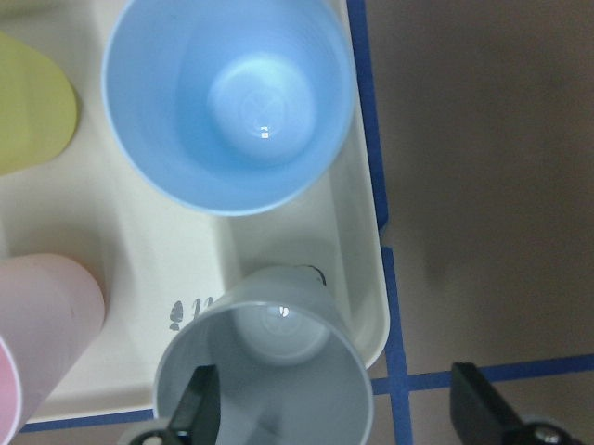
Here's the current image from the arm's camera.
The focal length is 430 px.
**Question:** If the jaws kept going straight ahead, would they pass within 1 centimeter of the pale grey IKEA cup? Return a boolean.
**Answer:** false

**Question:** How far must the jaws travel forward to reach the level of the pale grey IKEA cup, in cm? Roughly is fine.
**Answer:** 4 centimeters

